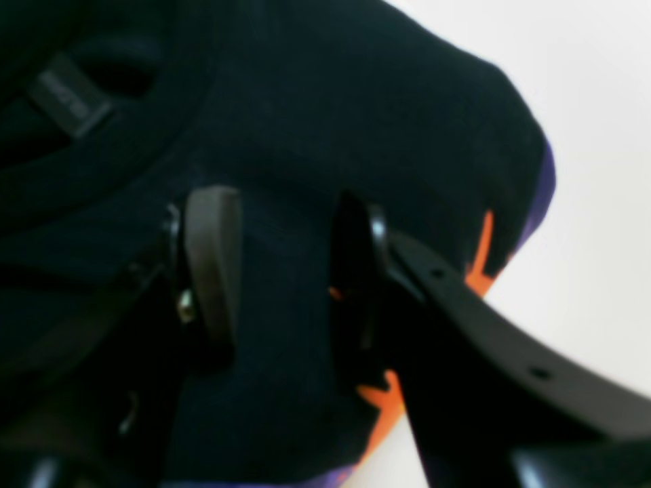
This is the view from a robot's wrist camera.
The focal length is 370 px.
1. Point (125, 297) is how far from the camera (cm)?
Around 7.1 centimetres.
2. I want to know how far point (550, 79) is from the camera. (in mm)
Around 219 millimetres.
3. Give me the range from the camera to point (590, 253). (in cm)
Around 20.4 centimetres.
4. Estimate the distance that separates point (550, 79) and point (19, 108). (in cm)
Around 26.0 centimetres.
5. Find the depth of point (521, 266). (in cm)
Around 19.6 centimetres.
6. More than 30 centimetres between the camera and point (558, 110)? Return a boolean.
False
